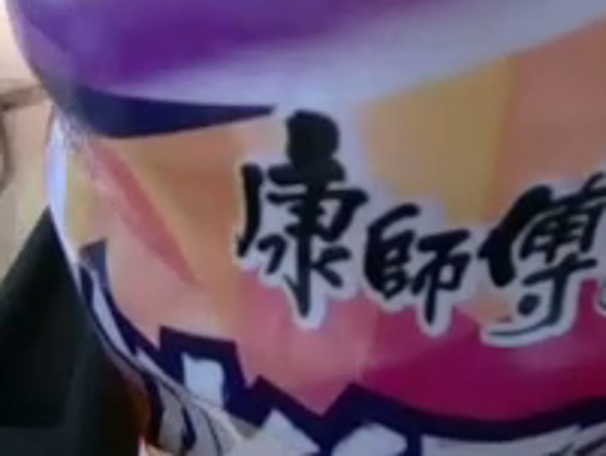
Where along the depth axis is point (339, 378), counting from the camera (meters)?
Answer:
Estimated at 0.072 m.
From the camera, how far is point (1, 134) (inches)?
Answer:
Around 23.8 in.
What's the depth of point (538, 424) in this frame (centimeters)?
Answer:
Close to 7.5 cm.
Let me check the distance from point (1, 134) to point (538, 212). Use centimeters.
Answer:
About 58.0 cm, straight-line.
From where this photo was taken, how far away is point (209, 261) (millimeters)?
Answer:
Close to 70 mm.
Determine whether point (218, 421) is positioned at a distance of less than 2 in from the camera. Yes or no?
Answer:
no
